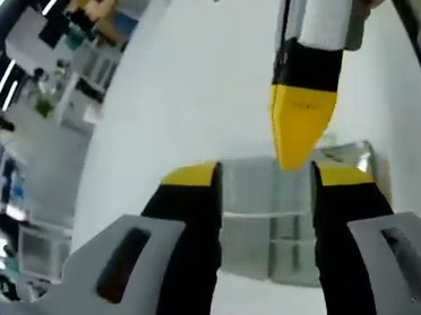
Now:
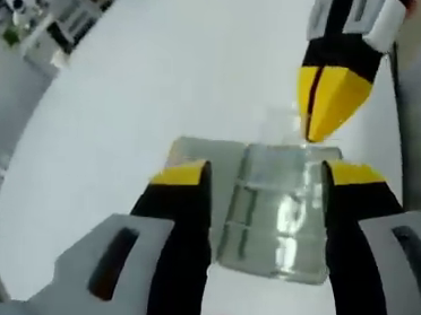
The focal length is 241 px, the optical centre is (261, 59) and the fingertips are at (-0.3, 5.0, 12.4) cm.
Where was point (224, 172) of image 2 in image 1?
[259, 187]
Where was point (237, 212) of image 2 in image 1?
[280, 228]
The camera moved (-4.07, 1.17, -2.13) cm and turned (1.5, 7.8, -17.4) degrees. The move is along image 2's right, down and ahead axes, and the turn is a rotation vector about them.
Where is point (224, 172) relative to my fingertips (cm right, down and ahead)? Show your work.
Match in image 1: (259, 187)
Lens distortion: significant, but it mostly cancels in the depth
With the camera's turn undone = (259, 187) rotated by (-1.5, -7.8, 17.4) degrees = (185, 186)
Parallax in x = 185 − 224 = -39 px
Pixels from centre = 185 − 261 = -76 px
Depth = (focal length × move right − pixels from centre × move ahead) / parallax = (241 × (-4.07) − (-76) × (-2.13)) / (-39) = (-980.87 − 161.88) / (-39) = -1142.75 / (-39) = 29.3 cm
Right of the camera ≈ -5.0 cm
Down from the camera ≈ 15.0 cm
From the fingertips = (right, down, depth) − fingertips = (-5.0, 15.0, 29.3) − (-0.3, 5.0, 12.4) = (-4.7, 10.0, 16.9) cm
Is that point where the fingertips would close? no
